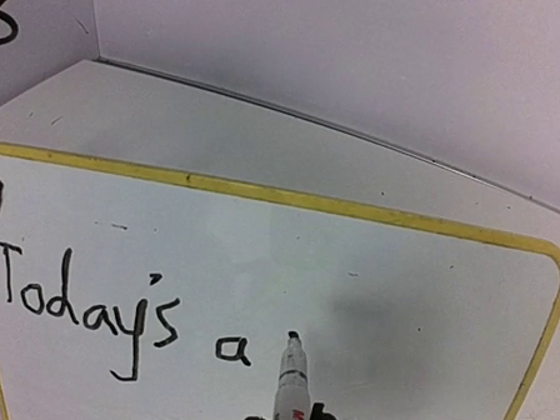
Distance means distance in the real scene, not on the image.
What's the spatial distance between the point at [453, 401] and the point at [199, 241]?
Answer:
14.1 cm
Estimate the distance between the camera and the point at [470, 341].
Answer:
17.4 cm
Estimate the camera's range to the point at [330, 283].
Answer:
17.5 cm
What's the range from the camera to the point at [300, 279]?
Answer:
17.6 cm
How do the point at [199, 241] and the point at [518, 126] compare, which is closer to the camera?
Answer:
The point at [199, 241]
From the camera, how far is the point at [453, 401]?
Answer:
18.1 cm
Give an estimate of the distance between the point at [330, 283] and the point at [300, 279].
Answer:
1.2 cm
